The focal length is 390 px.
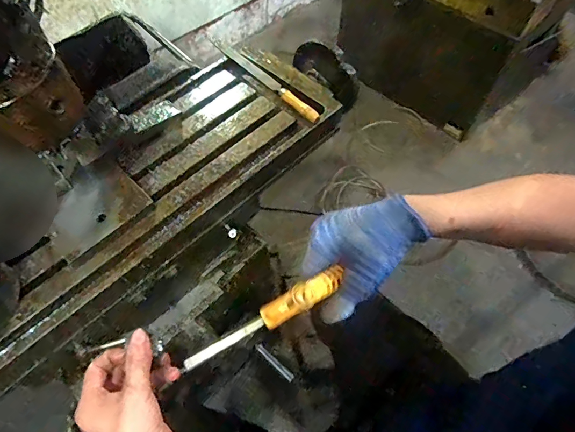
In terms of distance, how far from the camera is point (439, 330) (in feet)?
4.507

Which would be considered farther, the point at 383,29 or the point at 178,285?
the point at 383,29

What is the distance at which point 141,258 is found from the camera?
1.622 ft

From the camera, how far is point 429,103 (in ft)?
5.946

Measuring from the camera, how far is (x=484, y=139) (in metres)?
1.748

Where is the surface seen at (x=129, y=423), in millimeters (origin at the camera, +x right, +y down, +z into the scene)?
(-125, 163, 308)

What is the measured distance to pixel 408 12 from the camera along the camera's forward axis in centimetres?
152.9

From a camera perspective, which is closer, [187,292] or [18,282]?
[18,282]

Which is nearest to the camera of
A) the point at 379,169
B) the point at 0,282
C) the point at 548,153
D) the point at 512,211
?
the point at 512,211

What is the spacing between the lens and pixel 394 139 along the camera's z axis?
167.3 centimetres

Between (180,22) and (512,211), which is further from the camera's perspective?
(180,22)

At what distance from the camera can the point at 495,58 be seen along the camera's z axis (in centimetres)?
154.2

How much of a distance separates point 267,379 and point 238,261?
0.203m

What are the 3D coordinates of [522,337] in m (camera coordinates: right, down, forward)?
(0.729, 0.377, 1.316)

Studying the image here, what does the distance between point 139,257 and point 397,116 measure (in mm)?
1510

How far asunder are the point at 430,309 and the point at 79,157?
121.9 centimetres

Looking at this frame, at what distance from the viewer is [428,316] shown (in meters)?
1.390

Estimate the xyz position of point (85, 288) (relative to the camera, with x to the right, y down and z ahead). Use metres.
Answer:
(-0.257, 0.091, 0.483)

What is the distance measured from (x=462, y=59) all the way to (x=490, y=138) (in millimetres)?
364

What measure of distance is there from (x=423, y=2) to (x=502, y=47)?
33.5 cm

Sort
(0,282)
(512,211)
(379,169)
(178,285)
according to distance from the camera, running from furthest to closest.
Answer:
1. (379,169)
2. (178,285)
3. (0,282)
4. (512,211)

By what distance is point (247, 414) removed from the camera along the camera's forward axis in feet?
2.005

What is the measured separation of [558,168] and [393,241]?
1.764 metres
